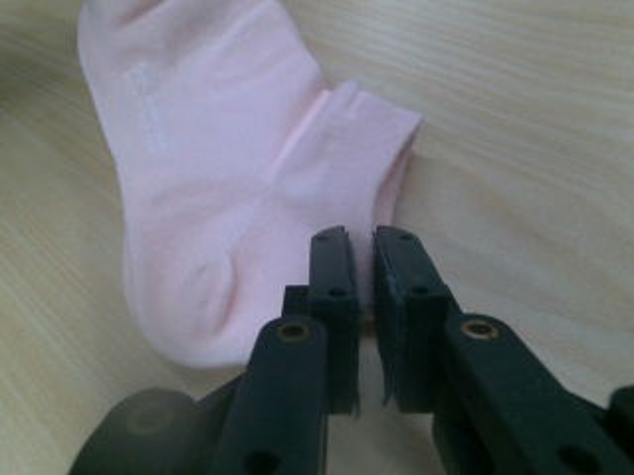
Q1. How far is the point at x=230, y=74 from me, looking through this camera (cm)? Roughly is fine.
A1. About 17 centimeters

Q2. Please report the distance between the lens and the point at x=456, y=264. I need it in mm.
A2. About 119 millimeters

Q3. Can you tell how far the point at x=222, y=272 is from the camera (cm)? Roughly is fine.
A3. About 11 centimeters

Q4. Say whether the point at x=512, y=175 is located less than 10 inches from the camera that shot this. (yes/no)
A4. Yes

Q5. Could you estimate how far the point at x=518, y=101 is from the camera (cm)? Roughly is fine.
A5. About 14 centimeters

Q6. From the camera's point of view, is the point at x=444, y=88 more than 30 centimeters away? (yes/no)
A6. No

